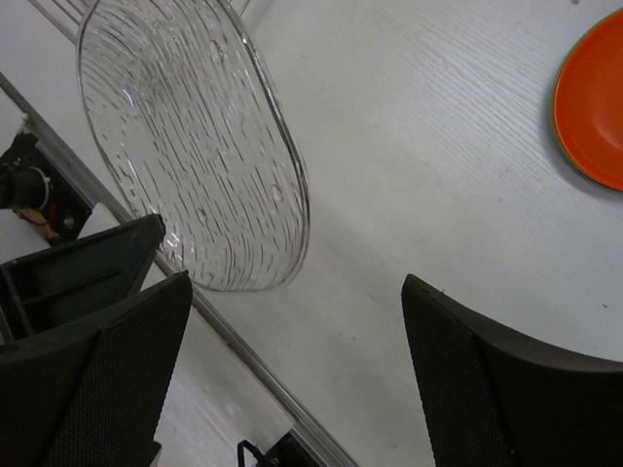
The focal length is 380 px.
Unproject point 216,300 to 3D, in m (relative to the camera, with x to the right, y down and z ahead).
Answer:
(-0.122, 0.078, 0.487)

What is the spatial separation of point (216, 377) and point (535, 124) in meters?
0.46

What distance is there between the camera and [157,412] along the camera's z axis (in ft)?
0.38

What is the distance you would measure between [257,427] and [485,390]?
0.45 meters

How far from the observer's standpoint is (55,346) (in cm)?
7.6

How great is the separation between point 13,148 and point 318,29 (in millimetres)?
521

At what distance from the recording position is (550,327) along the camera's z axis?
0.35 meters

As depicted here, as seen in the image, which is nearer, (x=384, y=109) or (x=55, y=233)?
(x=384, y=109)

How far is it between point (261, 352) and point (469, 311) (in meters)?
0.40

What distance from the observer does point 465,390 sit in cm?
8.8

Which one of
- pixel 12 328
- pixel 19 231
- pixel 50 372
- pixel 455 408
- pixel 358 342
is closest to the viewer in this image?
pixel 50 372

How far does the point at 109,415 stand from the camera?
0.293 ft

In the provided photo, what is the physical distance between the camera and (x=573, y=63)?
12.15 inches

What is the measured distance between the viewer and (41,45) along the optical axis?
1.898 ft

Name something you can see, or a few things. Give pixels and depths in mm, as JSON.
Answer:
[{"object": "orange plate", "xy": [599, 106], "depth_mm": 315}]

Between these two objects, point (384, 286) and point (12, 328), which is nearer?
point (12, 328)

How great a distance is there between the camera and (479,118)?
0.36m

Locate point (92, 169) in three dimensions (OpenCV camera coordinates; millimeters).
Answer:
(-321, -102, 555)
